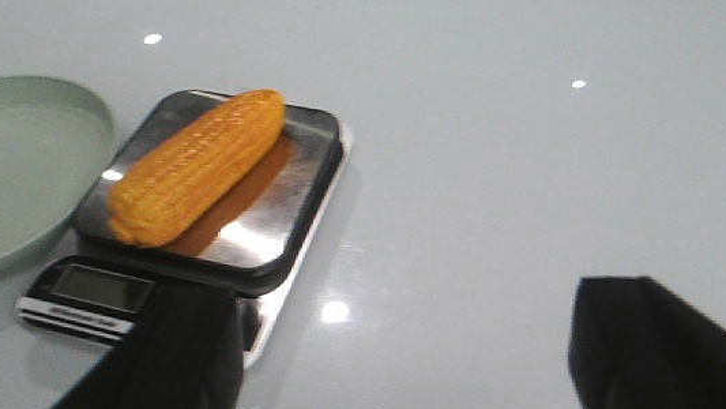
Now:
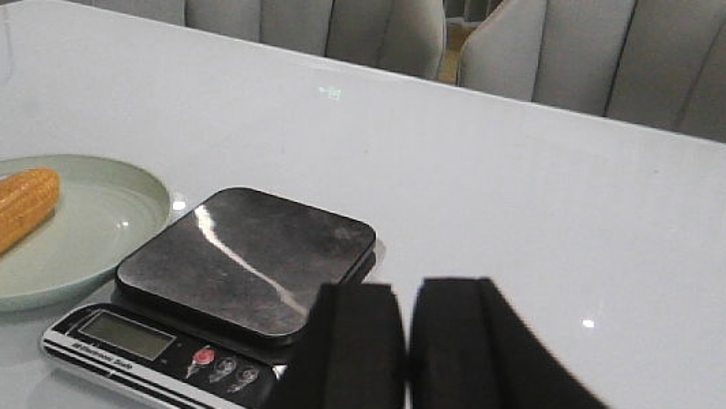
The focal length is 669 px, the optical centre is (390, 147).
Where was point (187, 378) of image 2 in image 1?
hidden
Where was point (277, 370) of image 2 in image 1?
[262, 301]
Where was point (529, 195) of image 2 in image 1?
[498, 30]
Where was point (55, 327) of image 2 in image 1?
[27, 293]
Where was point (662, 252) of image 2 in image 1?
[642, 74]
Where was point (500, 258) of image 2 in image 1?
[475, 114]
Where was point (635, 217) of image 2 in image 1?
[612, 35]
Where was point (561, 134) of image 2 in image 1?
out of view
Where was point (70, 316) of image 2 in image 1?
[40, 278]
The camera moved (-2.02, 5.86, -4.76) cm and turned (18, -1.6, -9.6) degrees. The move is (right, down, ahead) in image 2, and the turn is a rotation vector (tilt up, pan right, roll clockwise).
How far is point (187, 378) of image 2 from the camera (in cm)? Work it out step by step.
Match in image 1: hidden, so can't triangulate
Depth by eye: about 37.4 cm
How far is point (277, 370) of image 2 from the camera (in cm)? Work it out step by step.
Match in image 1: (262, 301)
Lens distortion: small
With the camera's turn undone = (262, 301) rotated by (-18, 1.6, 9.6) degrees = (220, 519)
Shift in y = 519 - 370 = 149 px
Pixels from centre = 519 - 147 = 372 px
Depth = (focal length * move down - pixels from centre * move ahead) / shift = (669 * 5.86 - 372 * (-4.76)) / 149 = (3920.34 - (-1770.72)) / 149 = 5691.06 / 149 = 38.2 cm
